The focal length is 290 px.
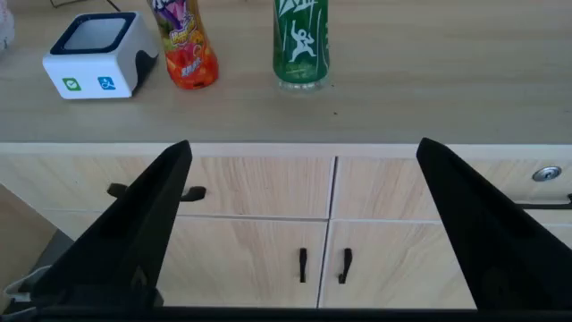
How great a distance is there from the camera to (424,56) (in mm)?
403

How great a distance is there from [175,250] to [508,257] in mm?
569

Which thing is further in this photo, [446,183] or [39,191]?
[39,191]

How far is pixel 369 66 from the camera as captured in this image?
39.6 cm

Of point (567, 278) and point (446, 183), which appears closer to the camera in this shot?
point (567, 278)

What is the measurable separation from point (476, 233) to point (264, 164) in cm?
25.5

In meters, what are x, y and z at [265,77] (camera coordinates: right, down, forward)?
(-0.022, -0.110, 0.393)

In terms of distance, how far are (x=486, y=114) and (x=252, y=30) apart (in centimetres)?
35.3

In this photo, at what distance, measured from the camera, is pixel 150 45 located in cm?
41.3

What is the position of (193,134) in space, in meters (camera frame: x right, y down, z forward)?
(-0.101, -0.028, 0.333)

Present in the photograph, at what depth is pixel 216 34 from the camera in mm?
477

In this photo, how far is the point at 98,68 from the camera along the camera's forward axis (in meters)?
0.341

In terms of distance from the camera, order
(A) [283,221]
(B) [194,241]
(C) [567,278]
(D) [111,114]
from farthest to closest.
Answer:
(B) [194,241] > (A) [283,221] > (D) [111,114] > (C) [567,278]

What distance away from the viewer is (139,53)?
38.4 cm

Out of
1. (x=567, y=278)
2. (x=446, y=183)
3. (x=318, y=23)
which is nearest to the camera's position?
(x=567, y=278)

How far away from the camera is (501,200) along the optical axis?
0.085 meters

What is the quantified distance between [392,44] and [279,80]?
0.182 metres

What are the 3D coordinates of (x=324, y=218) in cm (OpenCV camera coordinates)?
(6.0, 8.4, 41.8)

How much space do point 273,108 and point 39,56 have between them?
0.412 m

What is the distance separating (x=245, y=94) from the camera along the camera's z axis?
1.225 feet

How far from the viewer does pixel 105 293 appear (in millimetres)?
60

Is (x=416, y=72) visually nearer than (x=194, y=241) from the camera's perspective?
Yes

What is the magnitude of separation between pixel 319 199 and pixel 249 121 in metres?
0.133
